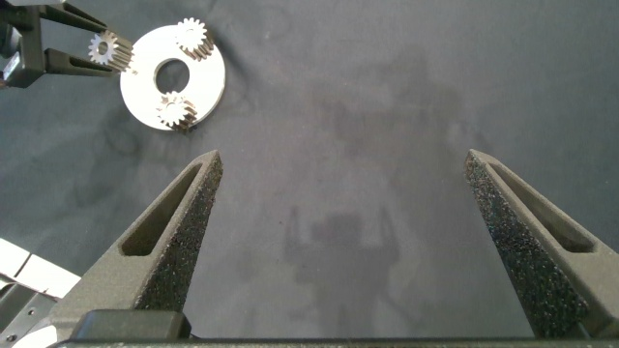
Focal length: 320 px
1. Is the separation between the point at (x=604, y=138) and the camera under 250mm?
Nope.
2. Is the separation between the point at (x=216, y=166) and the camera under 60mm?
Nope.
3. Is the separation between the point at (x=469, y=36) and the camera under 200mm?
Nope.
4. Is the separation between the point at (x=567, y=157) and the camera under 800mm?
Yep.
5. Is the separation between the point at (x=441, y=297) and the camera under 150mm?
Nope.
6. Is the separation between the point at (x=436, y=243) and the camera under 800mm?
Yep.
